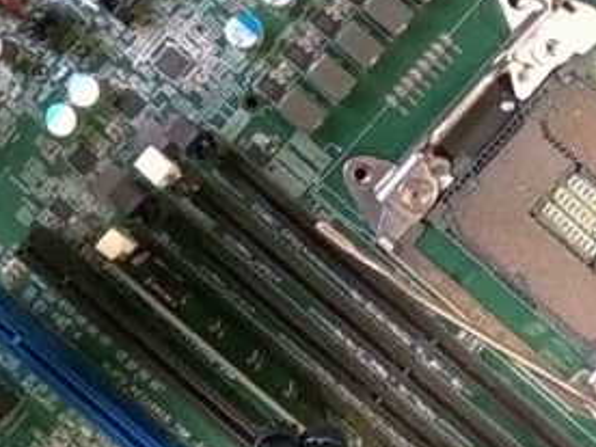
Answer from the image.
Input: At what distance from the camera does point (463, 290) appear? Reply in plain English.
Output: Maybe 0.215 m.
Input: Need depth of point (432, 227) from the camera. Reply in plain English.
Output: Approximately 0.213 m.
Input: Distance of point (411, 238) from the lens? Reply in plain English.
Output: Point (411, 238) sits about 0.213 m away.
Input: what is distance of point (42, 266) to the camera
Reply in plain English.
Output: Looks like 0.207 m.
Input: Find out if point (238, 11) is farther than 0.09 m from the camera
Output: Yep.
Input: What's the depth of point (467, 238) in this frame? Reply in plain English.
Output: It's roughly 0.212 m from the lens.
